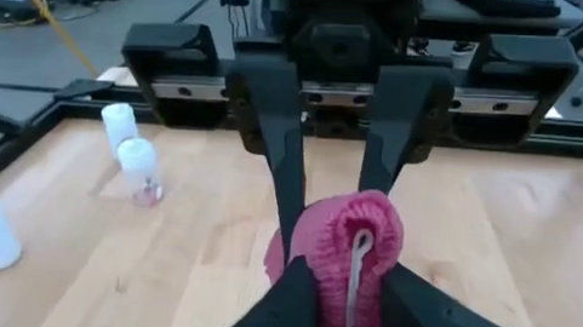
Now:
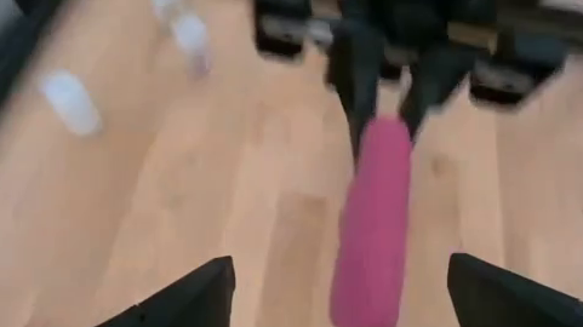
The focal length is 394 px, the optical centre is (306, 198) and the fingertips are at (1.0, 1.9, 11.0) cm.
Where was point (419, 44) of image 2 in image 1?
[369, 79]
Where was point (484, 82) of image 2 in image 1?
[462, 108]
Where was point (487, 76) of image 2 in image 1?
[465, 101]
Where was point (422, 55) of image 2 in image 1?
[375, 88]
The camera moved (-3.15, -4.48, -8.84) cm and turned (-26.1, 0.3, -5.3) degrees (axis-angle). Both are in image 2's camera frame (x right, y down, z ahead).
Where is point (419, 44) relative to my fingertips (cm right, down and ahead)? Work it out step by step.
Same point in image 1: (369, 79)
Lens distortion: small
Corrected for the turn = (369, 79) rotated by (26.1, -0.3, 5.3) degrees = (409, -158)
Disparity in y = -158 - 44 = -202 px
Pixels from centre = -158 - 198 = -356 px
Depth = (focal length × move down - pixels from centre × move ahead) / disparity = (394 × (-4.48) - (-356) × (-8.84)) / (-202) = (-1765.12 - 3147.04) / (-202) = -4912.16 / (-202) = 24.3 cm
Right of the camera ≈ 7.1 cm
Down from the camera ≈ -9.7 cm
From the fingertips = (right, down, depth) - fingertips = (7.1, -9.7, 24.3) - (1.0, 1.9, 11.0) = (6.1, -11.6, 13.3) cm
Is that point where the fingertips would close? no
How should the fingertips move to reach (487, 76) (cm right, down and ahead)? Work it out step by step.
Same point in image 1: (465, 101)
Lens distortion: small
Corrected for the turn = (465, 101) rotated by (26.1, -0.3, 5.3) degrees = (522, -109)
Disparity in y = -109 - 76 = -185 px
Pixels from centre = -109 - 198 = -307 px
Depth = (focal length × move down - pixels from centre × move ahead) / disparity = (394 × (-4.48) - (-307) × (-8.84)) / (-185) = (-1765.12 - 2713.88) / (-185) = -4479 / (-185) = 24.2 cm
Right of the camera ≈ 11.3 cm
Down from the camera ≈ -7.6 cm
From the fingertips = (right, down, depth) - fingertips = (11.3, -7.6, 24.2) - (1.0, 1.9, 11.0) = (10.3, -9.5, 13.2) cm
Is that point where the fingertips would close? no
